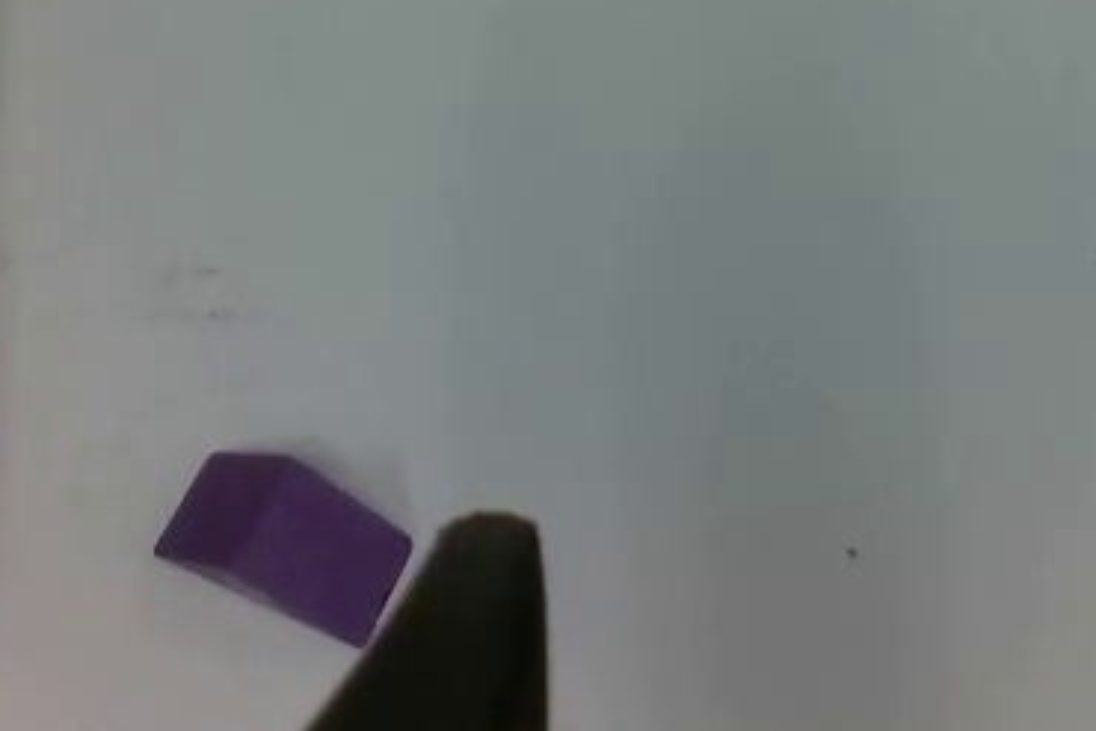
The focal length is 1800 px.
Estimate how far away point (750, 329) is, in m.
0.48
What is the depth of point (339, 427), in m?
0.46
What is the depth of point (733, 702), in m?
0.43
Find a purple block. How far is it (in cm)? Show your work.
Position in the image: (262, 525)
Endpoints: (260, 599), (317, 476)
Size in the image = √((317 − 260)² + (599 − 476)²) = 136 px
True size ≈ 3.1 cm
Distance = focal length × true size ÷ size in the image = 1800 × 3.1 ÷ 136 = 41.0 cm
